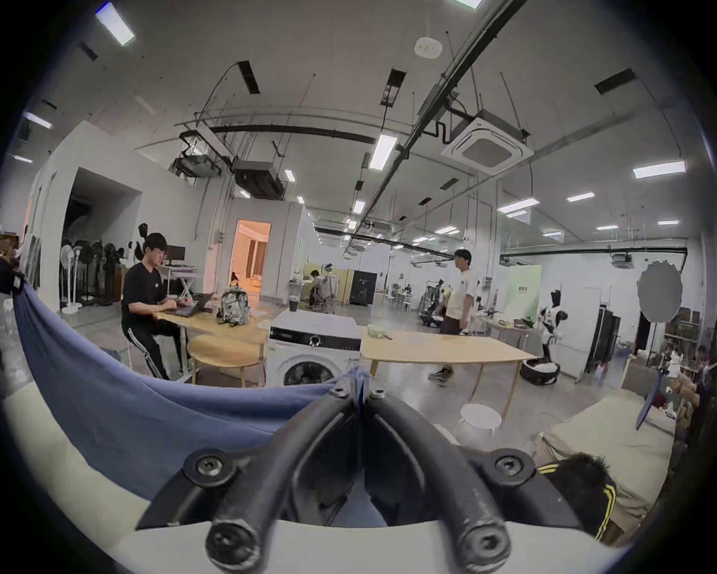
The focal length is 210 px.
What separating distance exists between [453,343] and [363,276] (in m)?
6.41

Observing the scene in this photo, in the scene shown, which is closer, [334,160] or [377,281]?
[334,160]

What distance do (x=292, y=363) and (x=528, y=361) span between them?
373.7 centimetres

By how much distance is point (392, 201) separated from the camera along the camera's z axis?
8.80 meters

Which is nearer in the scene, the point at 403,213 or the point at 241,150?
the point at 241,150

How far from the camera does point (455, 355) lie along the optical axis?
1.51 meters

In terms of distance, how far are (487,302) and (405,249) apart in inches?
150.10

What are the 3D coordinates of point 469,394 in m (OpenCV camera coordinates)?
(1.459, 1.408, 2.327)

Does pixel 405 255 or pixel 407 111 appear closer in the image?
pixel 407 111

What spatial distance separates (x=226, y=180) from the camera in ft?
16.14

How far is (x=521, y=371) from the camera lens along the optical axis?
8.988 ft

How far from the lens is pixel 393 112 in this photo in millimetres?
3457

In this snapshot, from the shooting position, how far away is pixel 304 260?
7.54 m

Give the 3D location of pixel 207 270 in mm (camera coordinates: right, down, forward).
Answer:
(-4277, -461, 5019)

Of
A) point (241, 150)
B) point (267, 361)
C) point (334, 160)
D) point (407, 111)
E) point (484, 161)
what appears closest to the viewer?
point (267, 361)

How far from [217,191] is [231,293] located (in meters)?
5.33

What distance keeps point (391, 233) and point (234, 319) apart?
796.6cm

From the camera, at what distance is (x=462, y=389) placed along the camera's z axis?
8.080 feet

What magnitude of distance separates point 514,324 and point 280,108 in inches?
263.34

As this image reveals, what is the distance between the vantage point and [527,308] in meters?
3.61

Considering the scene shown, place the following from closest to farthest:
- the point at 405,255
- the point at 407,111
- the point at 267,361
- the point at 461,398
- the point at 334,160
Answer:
the point at 267,361, the point at 461,398, the point at 407,111, the point at 334,160, the point at 405,255

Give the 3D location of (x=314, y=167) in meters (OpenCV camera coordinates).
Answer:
(-1.637, -4.486, 7.111)

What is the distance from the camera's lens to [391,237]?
863.8cm
